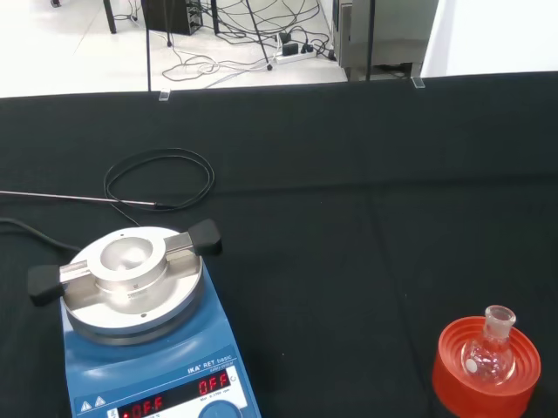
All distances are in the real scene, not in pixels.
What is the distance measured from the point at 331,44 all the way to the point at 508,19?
1842 millimetres

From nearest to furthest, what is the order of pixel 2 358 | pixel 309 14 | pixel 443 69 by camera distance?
pixel 2 358 → pixel 443 69 → pixel 309 14

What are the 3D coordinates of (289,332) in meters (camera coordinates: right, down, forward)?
(0.010, 0.140, 0.607)

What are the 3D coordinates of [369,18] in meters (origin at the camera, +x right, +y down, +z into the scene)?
(0.401, -0.877, 2.453)

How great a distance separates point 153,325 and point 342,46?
2.289m

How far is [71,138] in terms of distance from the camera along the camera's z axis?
0.938 meters

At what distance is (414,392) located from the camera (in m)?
0.546

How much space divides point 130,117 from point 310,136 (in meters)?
0.340

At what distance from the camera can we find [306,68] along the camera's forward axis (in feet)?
9.460

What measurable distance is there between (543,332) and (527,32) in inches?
35.67

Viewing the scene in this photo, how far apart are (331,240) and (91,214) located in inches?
13.78

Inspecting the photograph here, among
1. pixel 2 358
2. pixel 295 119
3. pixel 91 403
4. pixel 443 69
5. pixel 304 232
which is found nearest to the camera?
pixel 91 403

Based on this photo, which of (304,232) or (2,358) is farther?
(304,232)

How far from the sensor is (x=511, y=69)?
4.332 ft

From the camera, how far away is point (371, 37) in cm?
236.4

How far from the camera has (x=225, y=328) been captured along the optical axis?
0.533 metres

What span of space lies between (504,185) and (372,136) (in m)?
0.230

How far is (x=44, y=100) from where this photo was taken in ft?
3.438

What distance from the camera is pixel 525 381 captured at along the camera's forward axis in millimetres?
501

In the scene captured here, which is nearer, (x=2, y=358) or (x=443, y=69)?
(x=2, y=358)

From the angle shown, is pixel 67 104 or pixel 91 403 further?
pixel 67 104

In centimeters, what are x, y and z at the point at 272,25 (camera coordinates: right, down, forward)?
(-5.6, -115.0, 333.1)

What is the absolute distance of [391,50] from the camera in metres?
2.560
